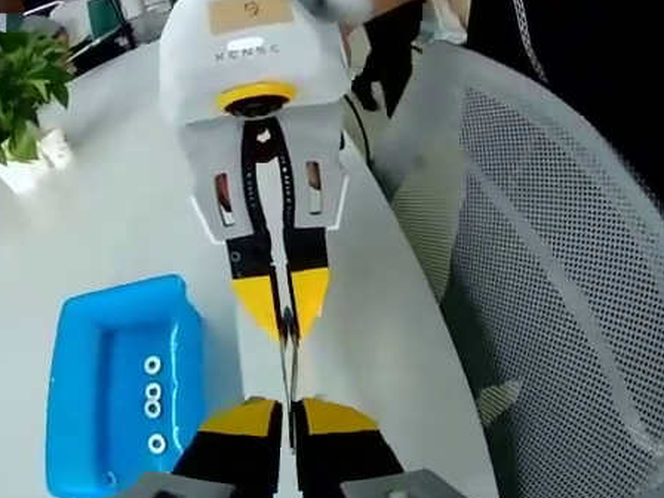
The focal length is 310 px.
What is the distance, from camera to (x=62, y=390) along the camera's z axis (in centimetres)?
15.1

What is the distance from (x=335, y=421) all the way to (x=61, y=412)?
0.705 feet

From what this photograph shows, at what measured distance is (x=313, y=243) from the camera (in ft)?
0.522

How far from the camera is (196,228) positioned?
0.978 feet

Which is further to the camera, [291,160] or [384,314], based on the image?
[384,314]

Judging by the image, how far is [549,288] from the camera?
186mm

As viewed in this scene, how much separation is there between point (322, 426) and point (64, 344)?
22.6cm

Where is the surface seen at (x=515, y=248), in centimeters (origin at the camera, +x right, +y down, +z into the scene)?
(14.8, -0.2, 22.1)

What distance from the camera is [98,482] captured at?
0.135 metres

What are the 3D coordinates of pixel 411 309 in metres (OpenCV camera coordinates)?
(0.063, 0.046, 0.237)

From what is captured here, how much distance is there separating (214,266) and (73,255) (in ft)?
0.674

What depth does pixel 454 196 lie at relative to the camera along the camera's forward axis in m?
0.284

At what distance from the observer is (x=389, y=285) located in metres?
0.251

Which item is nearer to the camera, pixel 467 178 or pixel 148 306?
pixel 148 306

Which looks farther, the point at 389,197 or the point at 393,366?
the point at 389,197

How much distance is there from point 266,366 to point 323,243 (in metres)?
0.111

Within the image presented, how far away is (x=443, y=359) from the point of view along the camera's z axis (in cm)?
21.1
